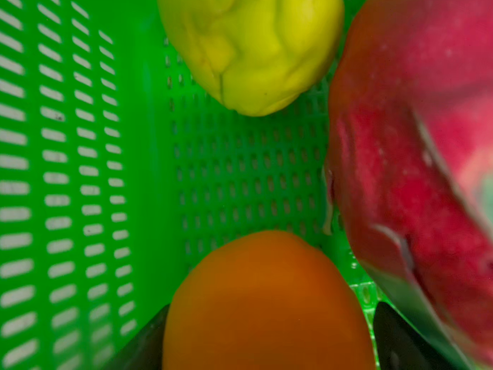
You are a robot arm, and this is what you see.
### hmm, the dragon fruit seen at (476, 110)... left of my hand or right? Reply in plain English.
To grasp the dragon fruit seen at (476, 110), the jaws have to slide right.

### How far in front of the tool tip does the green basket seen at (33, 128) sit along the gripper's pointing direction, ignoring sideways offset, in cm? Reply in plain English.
For the fingertips to be even with the green basket seen at (33, 128), the arm must advance 2.3 centimetres.

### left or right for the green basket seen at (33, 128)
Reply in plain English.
Aligning the TCP with the green basket seen at (33, 128) requires a shift to the left.

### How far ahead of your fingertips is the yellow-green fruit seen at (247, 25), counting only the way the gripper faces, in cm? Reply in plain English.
In the pointing direction, the distance still to close between the jaws and the yellow-green fruit seen at (247, 25) is 2.1 centimetres.

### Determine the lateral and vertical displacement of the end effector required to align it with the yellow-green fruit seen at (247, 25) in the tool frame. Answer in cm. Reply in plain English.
To line the gripper up with the yellow-green fruit seen at (247, 25) in its own frame, it should move 0.7 centimetres to the left and 9.3 centimetres up.

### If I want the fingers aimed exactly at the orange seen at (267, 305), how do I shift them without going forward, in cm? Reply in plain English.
Centering the claw on the orange seen at (267, 305) means moving it 0.1 centimetres to the left and 2.5 centimetres up.

